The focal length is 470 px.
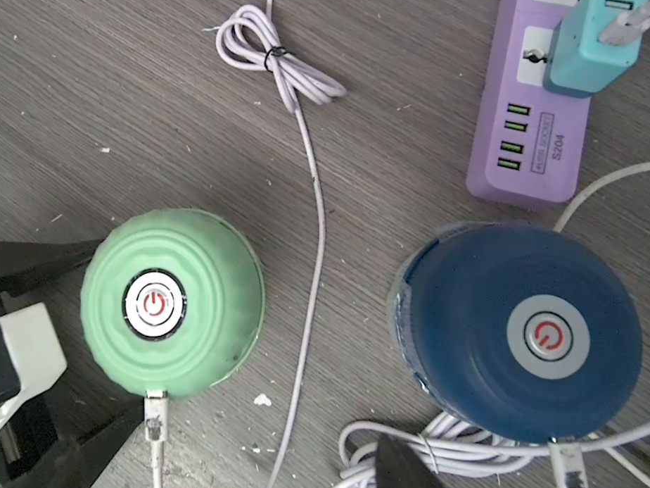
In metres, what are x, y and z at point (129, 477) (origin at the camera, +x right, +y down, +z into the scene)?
(-0.129, 0.141, 0.306)

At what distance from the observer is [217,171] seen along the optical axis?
1.044 feet

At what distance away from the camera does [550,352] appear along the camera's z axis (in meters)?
0.207

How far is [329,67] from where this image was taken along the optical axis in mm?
325

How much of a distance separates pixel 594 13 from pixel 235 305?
0.222 m

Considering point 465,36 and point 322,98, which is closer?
point 322,98

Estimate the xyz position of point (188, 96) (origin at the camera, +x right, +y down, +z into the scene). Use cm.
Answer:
(-9.9, -9.9, 32.0)

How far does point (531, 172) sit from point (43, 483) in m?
0.282

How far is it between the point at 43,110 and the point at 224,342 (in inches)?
9.37

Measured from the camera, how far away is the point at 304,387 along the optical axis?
1.027ft

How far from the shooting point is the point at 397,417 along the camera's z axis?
31.6cm

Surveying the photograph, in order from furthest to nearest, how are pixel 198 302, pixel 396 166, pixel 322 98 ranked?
pixel 396 166 > pixel 322 98 > pixel 198 302

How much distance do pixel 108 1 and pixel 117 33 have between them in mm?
26

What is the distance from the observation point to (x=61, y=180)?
12.34 inches

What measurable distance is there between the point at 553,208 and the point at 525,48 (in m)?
0.093

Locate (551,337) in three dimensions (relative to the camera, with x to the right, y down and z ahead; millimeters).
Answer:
(84, 32, 207)

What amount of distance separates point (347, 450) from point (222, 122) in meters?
0.215

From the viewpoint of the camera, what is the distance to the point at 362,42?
0.326m

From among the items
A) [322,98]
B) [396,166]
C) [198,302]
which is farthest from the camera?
[396,166]

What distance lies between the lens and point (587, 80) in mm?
273

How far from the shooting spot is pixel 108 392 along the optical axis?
0.308m

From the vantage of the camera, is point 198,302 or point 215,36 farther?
point 215,36

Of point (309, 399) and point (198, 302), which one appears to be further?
point (309, 399)
